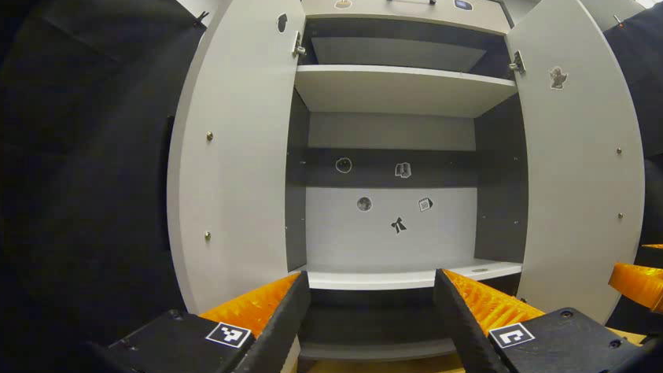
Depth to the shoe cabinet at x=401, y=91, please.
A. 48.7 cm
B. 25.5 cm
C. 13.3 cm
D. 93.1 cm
A. 48.7 cm
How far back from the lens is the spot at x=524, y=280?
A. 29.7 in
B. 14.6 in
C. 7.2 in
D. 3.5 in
B. 14.6 in
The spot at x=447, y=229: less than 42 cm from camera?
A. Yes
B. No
B. No
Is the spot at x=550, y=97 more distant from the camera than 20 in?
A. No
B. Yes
A. No
